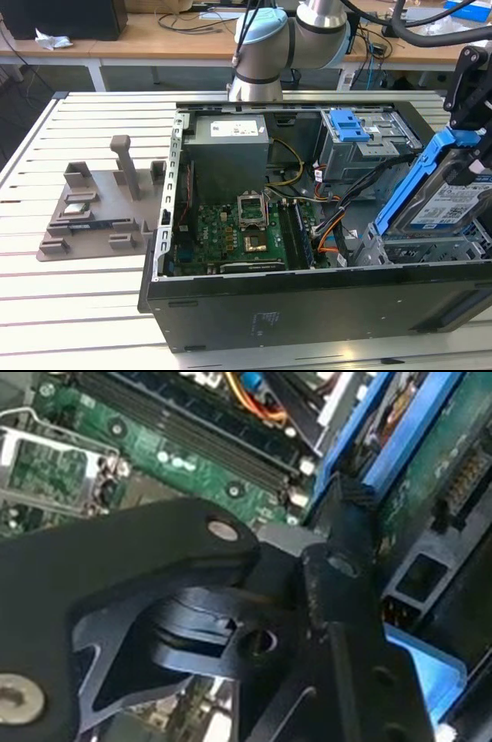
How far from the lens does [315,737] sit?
0.286 feet

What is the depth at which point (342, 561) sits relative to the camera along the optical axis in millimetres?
122

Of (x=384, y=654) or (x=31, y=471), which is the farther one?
(x=31, y=471)

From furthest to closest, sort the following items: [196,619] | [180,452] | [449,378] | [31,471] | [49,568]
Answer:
[31,471] → [180,452] → [449,378] → [196,619] → [49,568]

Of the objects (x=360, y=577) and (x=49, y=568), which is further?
(x=360, y=577)

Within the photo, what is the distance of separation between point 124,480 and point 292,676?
0.356 metres

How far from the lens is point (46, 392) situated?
1.405 ft

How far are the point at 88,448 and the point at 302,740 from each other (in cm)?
37.0

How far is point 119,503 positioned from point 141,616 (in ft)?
1.147

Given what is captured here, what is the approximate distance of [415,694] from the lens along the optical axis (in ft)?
0.295

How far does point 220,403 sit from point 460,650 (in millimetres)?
289

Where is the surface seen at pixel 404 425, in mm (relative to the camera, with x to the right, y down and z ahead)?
(34, -28, 150)

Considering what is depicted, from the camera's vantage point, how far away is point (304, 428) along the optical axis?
0.330m

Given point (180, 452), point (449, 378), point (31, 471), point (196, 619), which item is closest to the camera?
point (196, 619)

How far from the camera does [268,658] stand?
0.370ft

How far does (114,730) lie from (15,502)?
15.5 cm

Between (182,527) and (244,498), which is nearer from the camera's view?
(182,527)

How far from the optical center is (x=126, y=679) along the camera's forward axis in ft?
0.357

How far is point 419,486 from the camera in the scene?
0.434ft

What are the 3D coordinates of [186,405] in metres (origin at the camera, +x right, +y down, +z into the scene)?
(-0.030, -0.079, 0.384)

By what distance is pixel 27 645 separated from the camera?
8.0 centimetres

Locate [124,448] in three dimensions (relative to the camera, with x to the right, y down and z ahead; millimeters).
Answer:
(-69, -63, 436)

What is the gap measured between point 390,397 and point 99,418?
285 mm
